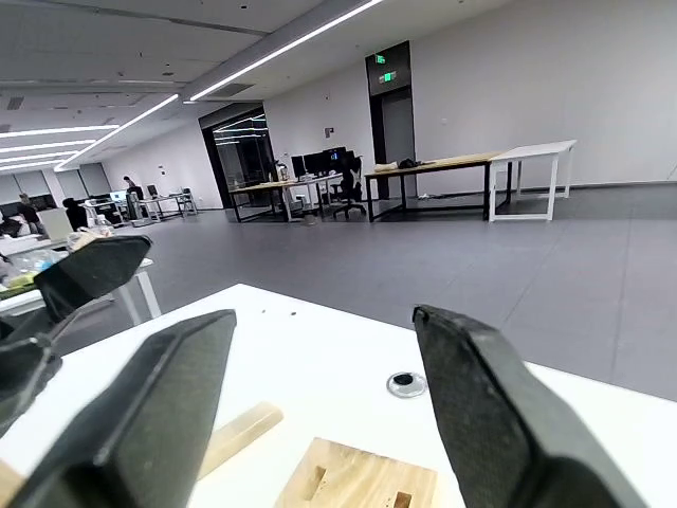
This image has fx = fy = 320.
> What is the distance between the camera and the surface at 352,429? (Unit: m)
0.346m or so.
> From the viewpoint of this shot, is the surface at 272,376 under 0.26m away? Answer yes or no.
No.
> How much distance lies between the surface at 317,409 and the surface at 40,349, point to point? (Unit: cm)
Straight line: 29.2cm.
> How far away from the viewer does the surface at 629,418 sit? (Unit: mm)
298mm from the camera.
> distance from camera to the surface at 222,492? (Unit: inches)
It's about 11.9in away.
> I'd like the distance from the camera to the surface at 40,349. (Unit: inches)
Somewhere near 6.0in.
